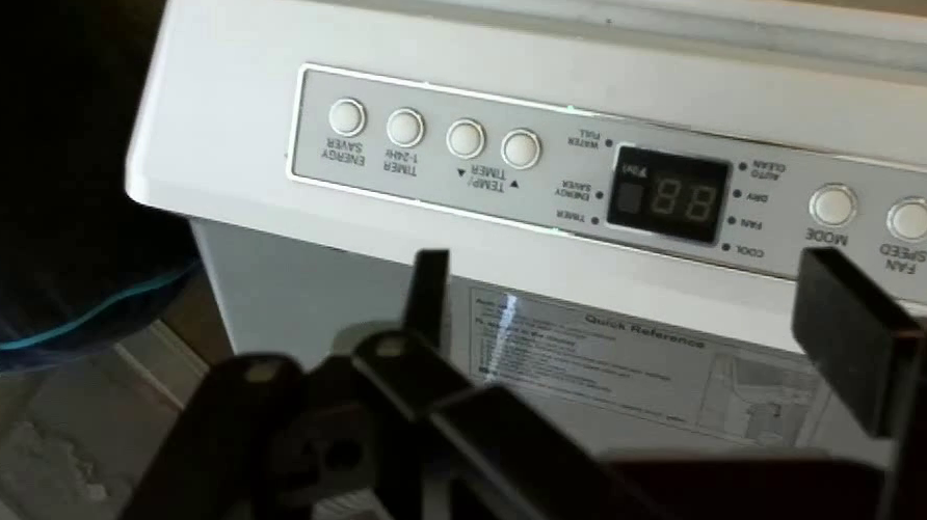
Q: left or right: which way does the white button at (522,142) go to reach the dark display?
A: Right
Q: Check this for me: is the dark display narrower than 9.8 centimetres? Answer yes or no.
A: Yes
